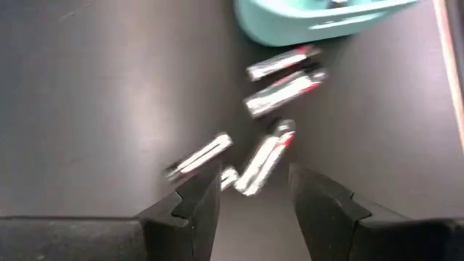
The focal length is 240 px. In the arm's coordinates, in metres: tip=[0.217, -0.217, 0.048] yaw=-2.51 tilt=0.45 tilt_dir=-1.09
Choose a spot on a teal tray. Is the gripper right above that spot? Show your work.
Teal tray: pixel (280, 22)
Spot straight below the gripper: (244, 169)
Offset right in the image: about 0.011 m
Offset up in the image: about 0.070 m
Image right, in the arm's axes = (cos(yaw), sin(yaw)) = (cos(-2.51), sin(-2.51)) = (-0.807, -0.590)
Image up, in the arm's axes = (-sin(yaw), cos(yaw)) = (0.590, -0.807)
Move = offset right * image right + offset up * image up = 0.011 * (-0.807, -0.590) + 0.070 * (0.590, -0.807) = (0.032, -0.063) m
Target = tip + move = (0.217, -0.217) + (0.032, -0.063) = (0.249, -0.280) m
Distance to move = sqrt(0.032^2 + (-0.063)^2) = 0.071 m
Lined up (within 0.02 m)? 0.071 >= 0.02, so no
